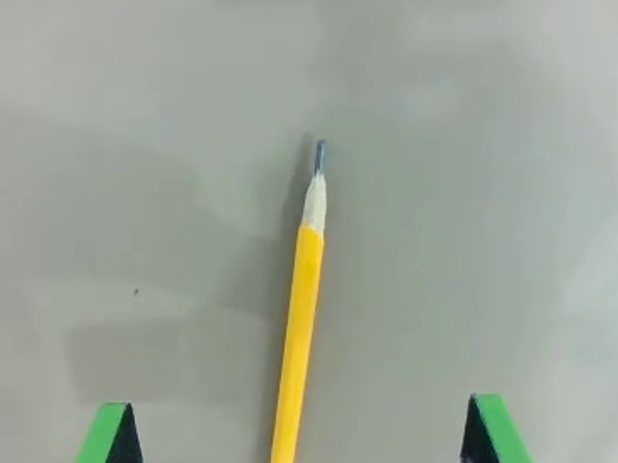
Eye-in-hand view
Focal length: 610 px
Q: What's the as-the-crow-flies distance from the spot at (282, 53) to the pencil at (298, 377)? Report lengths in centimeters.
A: About 9.6 cm
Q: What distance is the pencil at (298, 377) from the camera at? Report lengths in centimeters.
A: About 18.4 cm
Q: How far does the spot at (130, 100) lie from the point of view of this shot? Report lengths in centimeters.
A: About 15.6 cm
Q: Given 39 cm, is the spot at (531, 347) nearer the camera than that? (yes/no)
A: Yes
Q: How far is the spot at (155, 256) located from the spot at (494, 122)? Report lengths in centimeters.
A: About 10.7 cm
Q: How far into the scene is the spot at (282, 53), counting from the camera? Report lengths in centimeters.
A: About 15.9 cm
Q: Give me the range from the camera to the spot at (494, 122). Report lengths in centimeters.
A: About 17.6 cm
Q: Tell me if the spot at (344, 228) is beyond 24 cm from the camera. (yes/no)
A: No
